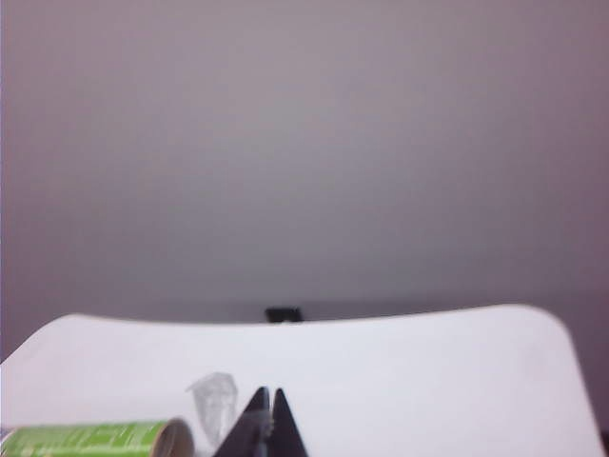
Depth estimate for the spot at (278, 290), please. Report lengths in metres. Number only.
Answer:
0.970
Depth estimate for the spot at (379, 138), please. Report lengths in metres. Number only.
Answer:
0.725
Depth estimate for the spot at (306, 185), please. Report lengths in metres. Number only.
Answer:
0.805
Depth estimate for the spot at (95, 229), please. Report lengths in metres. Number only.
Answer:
1.020
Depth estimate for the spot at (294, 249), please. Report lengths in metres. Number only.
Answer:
0.896
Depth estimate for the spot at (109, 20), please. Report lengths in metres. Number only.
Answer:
0.743
